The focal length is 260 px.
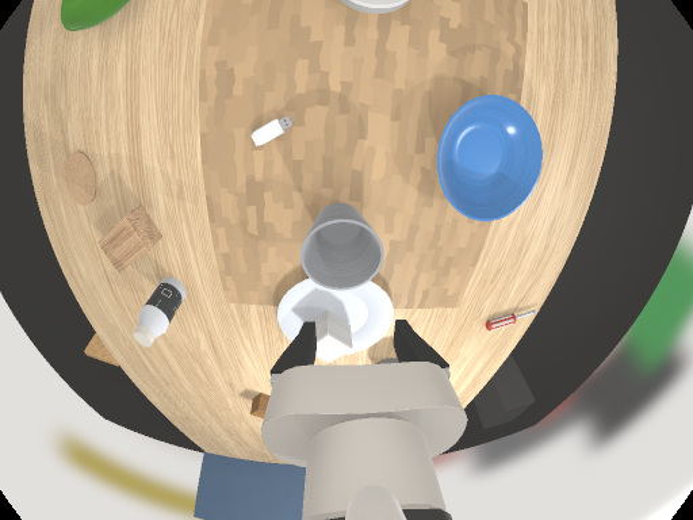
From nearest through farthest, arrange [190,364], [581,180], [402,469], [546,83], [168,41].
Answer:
1. [402,469]
2. [168,41]
3. [546,83]
4. [581,180]
5. [190,364]

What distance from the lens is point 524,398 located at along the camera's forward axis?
1.302 m

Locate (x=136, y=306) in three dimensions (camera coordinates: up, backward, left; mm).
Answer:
(-89, -373, 401)

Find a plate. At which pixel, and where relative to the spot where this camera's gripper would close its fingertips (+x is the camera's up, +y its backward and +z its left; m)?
[345,305], offset (-0.017, -0.209, 0.007)

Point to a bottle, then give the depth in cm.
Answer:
(159, 310), 28.8 cm

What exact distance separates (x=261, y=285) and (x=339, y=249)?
13.0 cm

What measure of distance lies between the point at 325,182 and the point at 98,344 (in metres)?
2.168

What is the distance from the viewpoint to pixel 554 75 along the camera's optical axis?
0.668 ft

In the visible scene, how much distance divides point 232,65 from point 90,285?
1.628 ft

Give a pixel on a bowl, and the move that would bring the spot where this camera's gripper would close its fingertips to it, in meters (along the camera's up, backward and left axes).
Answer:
(489, 157), offset (0.178, -0.097, -0.171)

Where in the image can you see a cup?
(341, 249)

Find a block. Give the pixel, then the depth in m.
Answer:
(332, 336), 0.345 m

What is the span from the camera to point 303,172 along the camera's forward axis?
27.7 centimetres

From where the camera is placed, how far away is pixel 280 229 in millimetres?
314

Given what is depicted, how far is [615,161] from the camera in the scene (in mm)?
862

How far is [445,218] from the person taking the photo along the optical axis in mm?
319

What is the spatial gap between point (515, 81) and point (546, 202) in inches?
7.43

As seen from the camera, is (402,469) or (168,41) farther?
(168,41)

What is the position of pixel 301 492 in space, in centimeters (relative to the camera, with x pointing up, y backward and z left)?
(-107.7, -84.5, 21.0)

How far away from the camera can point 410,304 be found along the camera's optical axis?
1.300 feet

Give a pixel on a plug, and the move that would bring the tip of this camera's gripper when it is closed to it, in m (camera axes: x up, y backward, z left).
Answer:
(271, 130), offset (0.187, -0.067, 0.085)

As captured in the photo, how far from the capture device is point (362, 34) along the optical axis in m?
0.196
